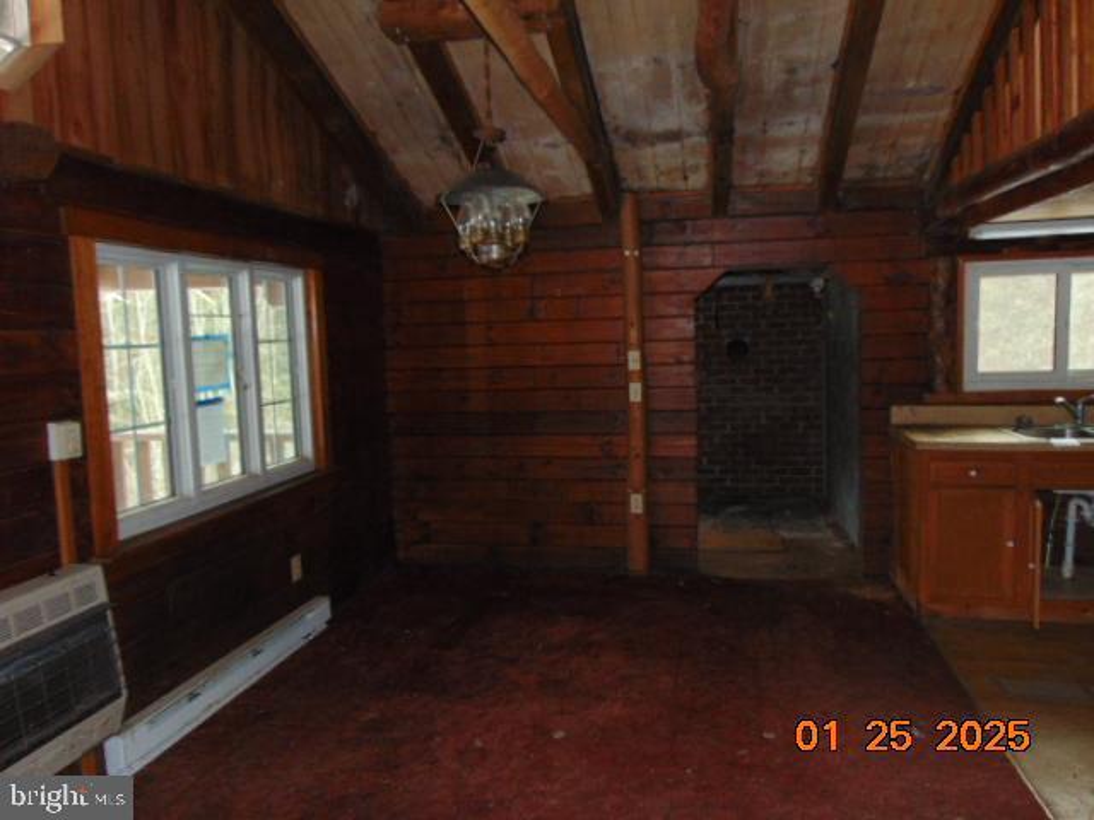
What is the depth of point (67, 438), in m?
2.416
